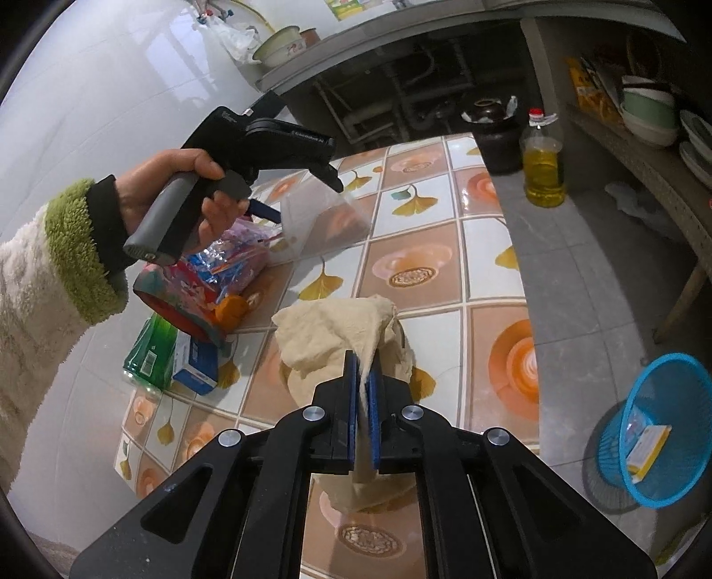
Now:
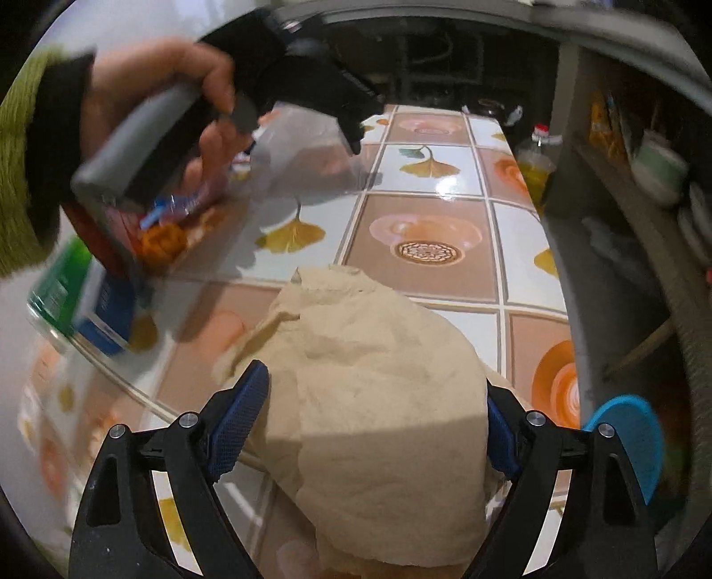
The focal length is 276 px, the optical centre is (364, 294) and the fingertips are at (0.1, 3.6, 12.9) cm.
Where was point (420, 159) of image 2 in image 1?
[407, 198]
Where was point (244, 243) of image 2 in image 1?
[290, 299]
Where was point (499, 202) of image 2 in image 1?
[468, 219]
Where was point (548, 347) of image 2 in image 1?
[504, 328]
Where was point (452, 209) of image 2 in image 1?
[431, 237]
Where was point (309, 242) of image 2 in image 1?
[333, 289]
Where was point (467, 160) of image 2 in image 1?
[444, 187]
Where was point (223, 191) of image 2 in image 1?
[267, 261]
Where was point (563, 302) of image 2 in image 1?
[522, 288]
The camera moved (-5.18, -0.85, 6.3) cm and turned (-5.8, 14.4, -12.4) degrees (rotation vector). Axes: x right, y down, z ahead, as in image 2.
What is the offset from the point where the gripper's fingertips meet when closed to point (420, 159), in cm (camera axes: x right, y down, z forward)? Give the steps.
Match in image 1: (407, 198)
Lens distortion: large, but it has little effect on this depth
Without the rotation = (407, 198) rotated by (5.8, -14.4, 12.4) degrees = (361, 172)
Parallax in x = 361 - 420 = -59 px
Pixels from centre = 361 - 364 = -3 px
Depth = (focal length * move right - pixels from centre * move ahead) / parallax = (276 * (-5.18) - (-3) * 6.3) / (-59) = (-1429.68 - (-18.9)) / (-59) = -1410.78 / (-59) = 23.9 cm
Right of the camera: about 5.4 cm
Down from the camera: about -13.0 cm
Offset = (right, down, depth) - fingertips = (5.4, -13.0, 23.9) - (0.1, 3.6, 12.9) = (5.3, -16.6, 11.0) cm
Would closing now pinch that exact spot? no
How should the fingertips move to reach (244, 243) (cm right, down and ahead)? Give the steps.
Match in image 1: (290, 299)
Lens distortion: too large to triangulate
Depth: about 19.4 cm
Right of the camera: about -9.2 cm
Down from the camera: about -3.9 cm
Offset = (right, down, depth) - fingertips = (-9.2, -3.9, 19.4) - (0.1, 3.6, 12.9) = (-9.3, -7.5, 6.5) cm
Would closing now pinch that exact spot? no
